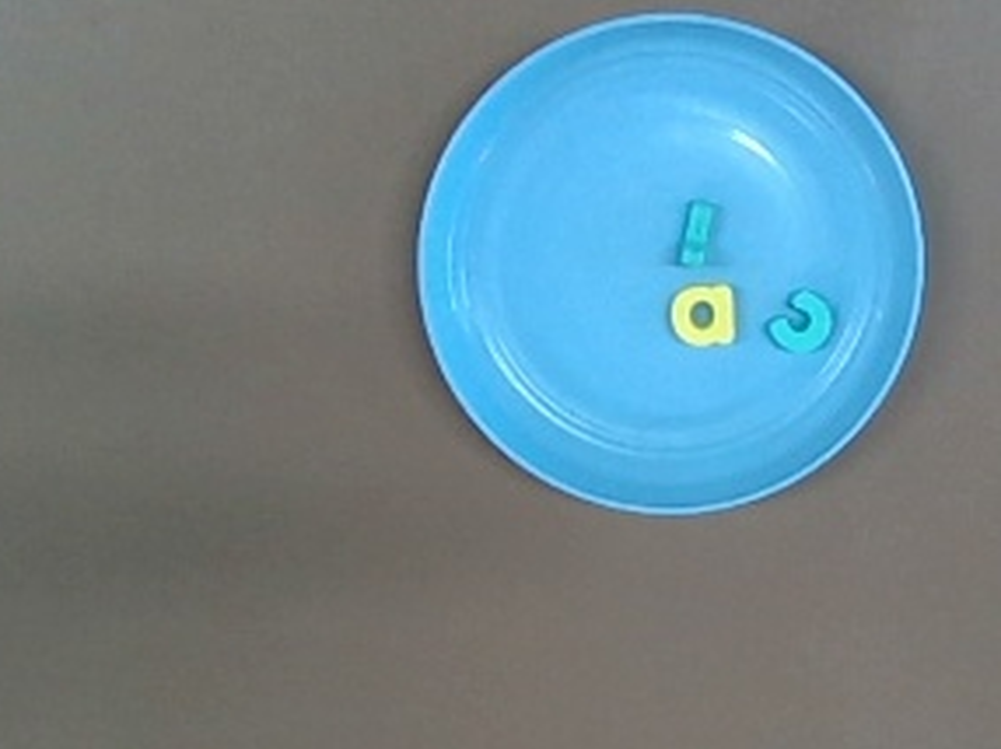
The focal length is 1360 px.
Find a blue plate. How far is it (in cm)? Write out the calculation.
Location: (670, 232)
Edge pixels: (421, 264), (922, 264)
Apparent size = 922 - 421 = 501 px
Physical size ≈ 19.8 cm
Depth = focal length * physical size / apparent size = 1360 * 19.8 / 501 = 53.7 cm
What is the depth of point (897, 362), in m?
0.542
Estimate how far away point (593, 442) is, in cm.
55.8
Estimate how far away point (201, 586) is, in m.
0.575
